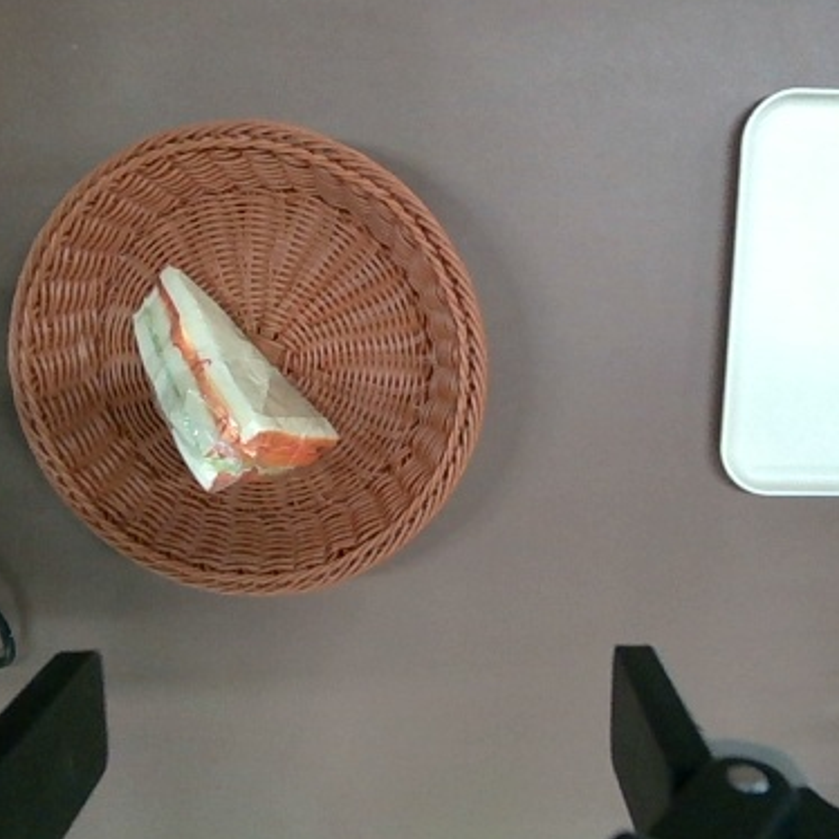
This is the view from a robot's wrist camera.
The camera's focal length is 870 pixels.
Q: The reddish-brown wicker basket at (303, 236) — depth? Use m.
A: About 0.552 m.
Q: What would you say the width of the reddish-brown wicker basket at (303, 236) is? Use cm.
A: About 28.9 cm.
